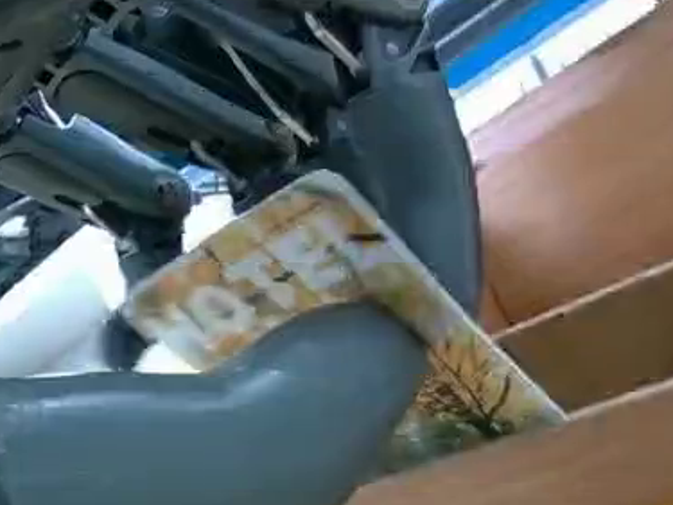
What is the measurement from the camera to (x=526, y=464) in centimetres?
10.6

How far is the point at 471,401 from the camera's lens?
0.357 ft

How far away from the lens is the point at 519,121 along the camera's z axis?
0.234 meters

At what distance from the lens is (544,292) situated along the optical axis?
23.2cm

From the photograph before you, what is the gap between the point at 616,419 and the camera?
3.81 inches

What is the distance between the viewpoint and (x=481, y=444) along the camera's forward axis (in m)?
0.111

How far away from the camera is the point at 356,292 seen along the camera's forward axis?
109 millimetres

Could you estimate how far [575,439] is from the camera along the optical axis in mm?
101

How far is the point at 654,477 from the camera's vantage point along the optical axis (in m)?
0.096
